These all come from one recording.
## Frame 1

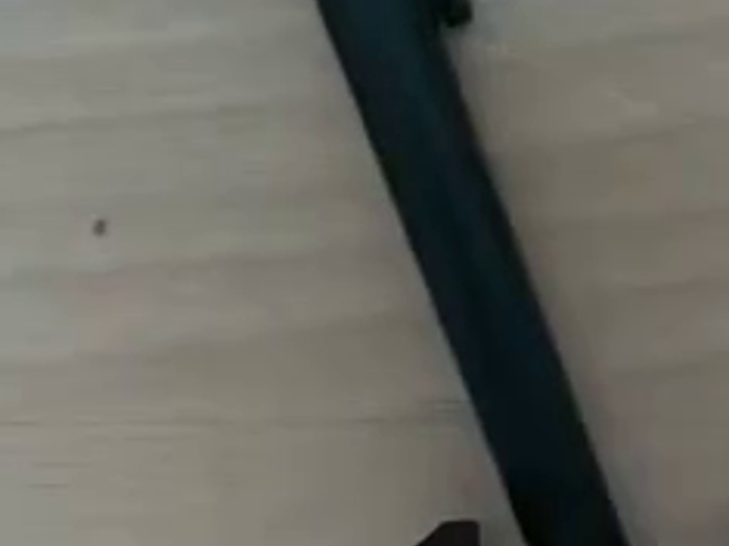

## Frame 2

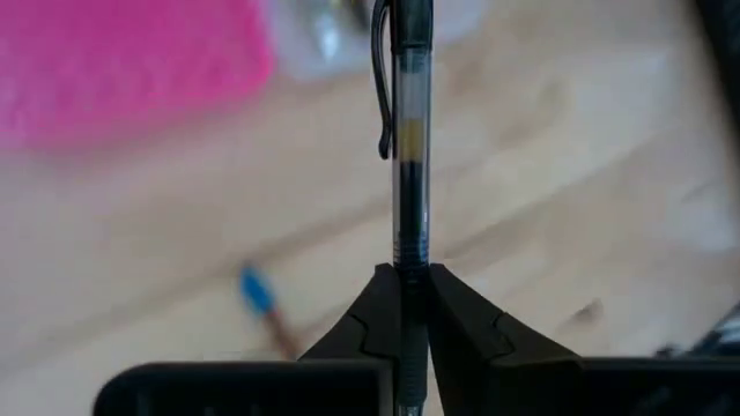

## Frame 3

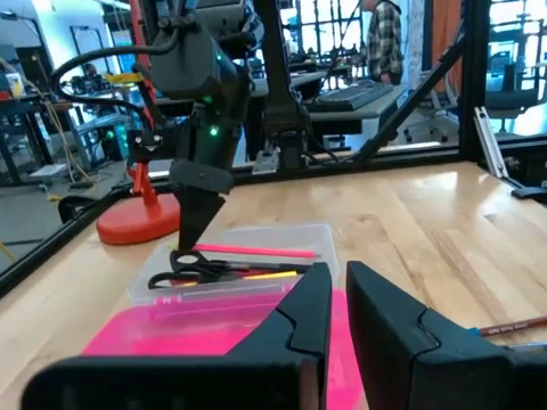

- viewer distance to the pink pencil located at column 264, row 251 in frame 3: 45 cm.
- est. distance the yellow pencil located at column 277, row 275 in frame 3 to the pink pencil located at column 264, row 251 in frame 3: 5 cm.
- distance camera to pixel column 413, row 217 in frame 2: 10 cm.
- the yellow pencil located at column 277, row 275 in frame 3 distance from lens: 41 cm.
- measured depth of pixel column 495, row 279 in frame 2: 27 cm.
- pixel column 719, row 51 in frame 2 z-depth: 38 cm.
